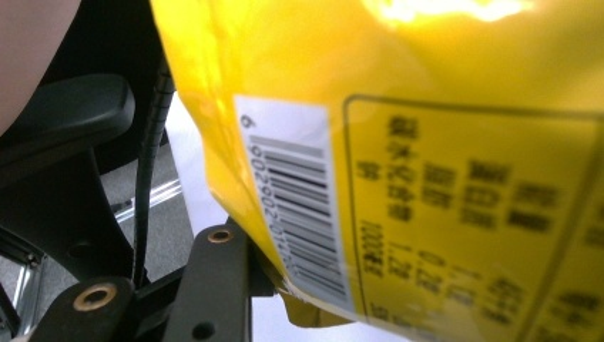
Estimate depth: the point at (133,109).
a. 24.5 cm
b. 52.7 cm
a.
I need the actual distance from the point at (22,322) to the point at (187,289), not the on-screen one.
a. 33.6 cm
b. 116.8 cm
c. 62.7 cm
b.
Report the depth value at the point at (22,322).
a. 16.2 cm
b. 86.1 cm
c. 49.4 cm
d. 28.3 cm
b.
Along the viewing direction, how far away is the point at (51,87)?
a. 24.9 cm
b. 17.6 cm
a.
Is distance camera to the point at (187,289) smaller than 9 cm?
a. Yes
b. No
a.
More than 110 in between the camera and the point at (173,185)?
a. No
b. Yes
a.
